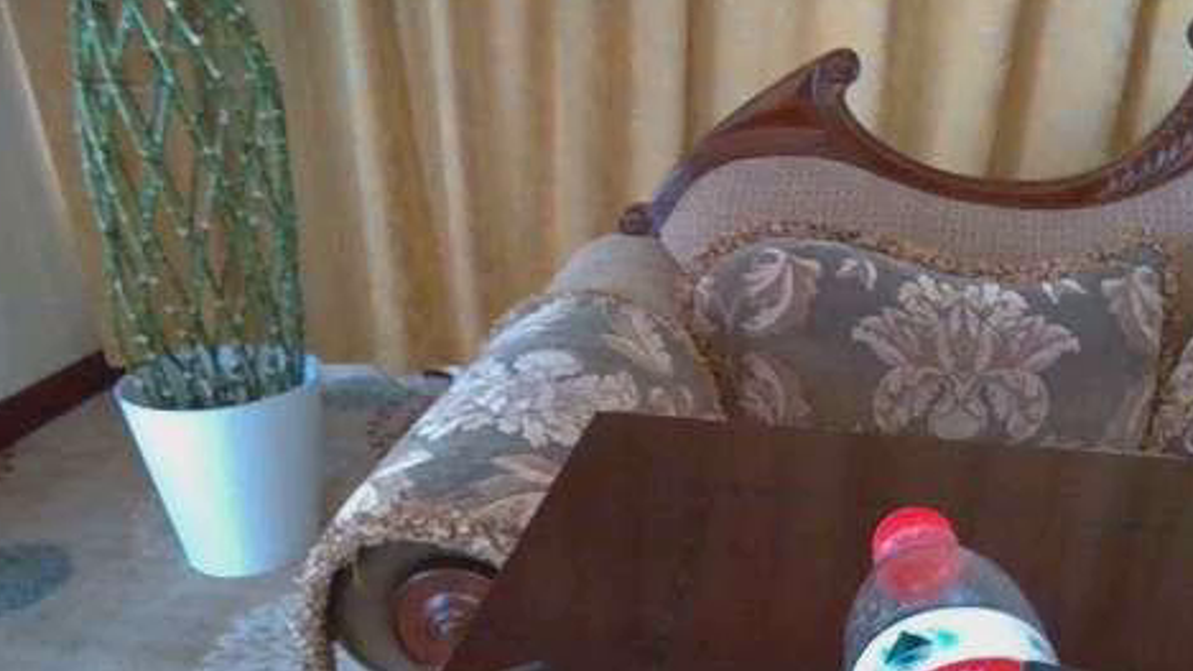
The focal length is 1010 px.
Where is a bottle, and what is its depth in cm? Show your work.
Location: (947, 628)
Opposite edges: (847, 637), (1043, 637)
Size in the image = 1043 - 847 = 196 px
Actual size ≈ 6.2 cm
Distance = focal length * actual size / size in the image = 1010 * 6.2 / 196 = 31.9 cm
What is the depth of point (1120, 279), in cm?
144.1
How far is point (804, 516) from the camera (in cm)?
46.5
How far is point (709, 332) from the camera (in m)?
1.432
